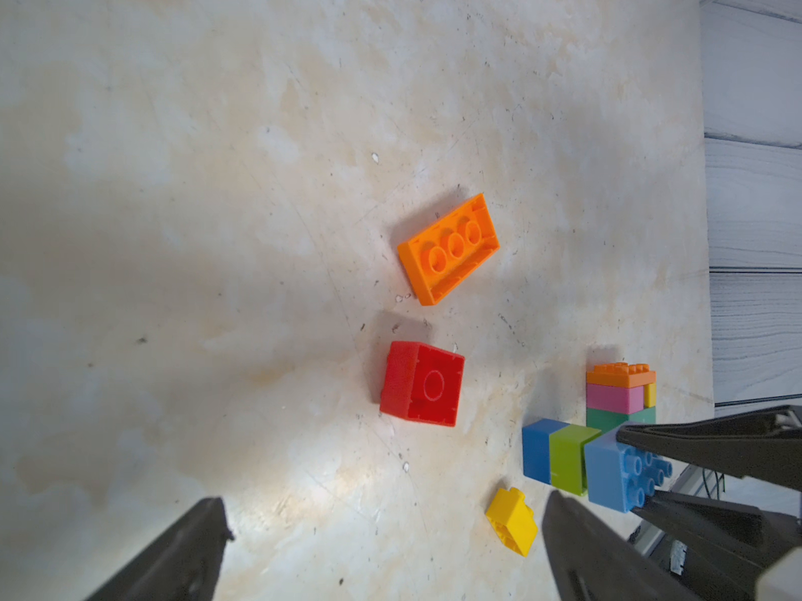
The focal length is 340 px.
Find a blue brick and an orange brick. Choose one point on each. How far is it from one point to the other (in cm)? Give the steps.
Blue brick: pixel (626, 471), depth: about 18.7 cm
Orange brick: pixel (451, 249), depth: about 18.1 cm
Offset in the image plane: about 14.9 cm
Depth offset = 18.7 - 18.1 = 0.6 cm
Straight-line distance = sqrt(offset in the image plane^2 + depth offset^2) = sqrt(14.9^2 + 0.6^2) = 14.9 cm
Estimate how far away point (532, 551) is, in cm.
23.3
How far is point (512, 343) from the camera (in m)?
0.224
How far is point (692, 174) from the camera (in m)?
0.505
